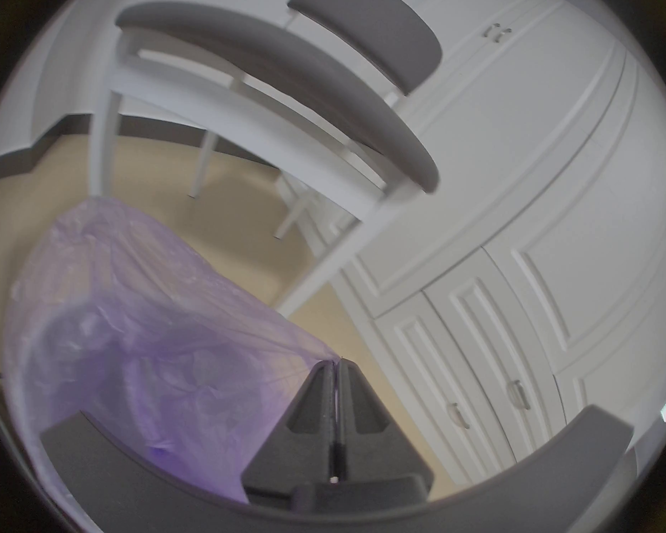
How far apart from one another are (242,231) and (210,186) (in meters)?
0.247

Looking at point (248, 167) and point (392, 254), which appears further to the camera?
point (248, 167)

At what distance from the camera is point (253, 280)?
18.82 inches

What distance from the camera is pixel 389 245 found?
518 mm

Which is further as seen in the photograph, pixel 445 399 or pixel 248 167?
pixel 248 167

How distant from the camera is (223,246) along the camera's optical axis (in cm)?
47.4

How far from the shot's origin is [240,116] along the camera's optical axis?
0.372ft

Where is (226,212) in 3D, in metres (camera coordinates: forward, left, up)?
(0.559, 0.361, 0.183)

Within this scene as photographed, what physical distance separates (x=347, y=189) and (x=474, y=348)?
48.8 cm

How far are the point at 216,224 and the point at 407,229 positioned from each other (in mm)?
562

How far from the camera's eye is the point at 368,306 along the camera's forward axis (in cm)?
57.1

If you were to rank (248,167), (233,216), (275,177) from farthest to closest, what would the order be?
(275,177) > (248,167) > (233,216)

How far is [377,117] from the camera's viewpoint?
10.9cm

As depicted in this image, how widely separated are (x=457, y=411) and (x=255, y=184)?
3.776 ft

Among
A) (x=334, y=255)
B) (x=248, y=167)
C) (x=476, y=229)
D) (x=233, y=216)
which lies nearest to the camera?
(x=334, y=255)

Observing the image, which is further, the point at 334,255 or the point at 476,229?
the point at 476,229

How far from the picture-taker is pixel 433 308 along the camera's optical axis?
446 millimetres

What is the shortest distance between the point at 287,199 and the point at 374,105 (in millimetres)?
770

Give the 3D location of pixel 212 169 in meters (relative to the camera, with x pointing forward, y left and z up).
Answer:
(0.644, 0.515, 0.415)

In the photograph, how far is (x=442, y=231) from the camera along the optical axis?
1.383 feet

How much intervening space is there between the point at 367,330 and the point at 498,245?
0.452 metres

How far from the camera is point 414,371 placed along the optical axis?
478 millimetres

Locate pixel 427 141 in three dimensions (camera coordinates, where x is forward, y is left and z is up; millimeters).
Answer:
(415, -260, 341)
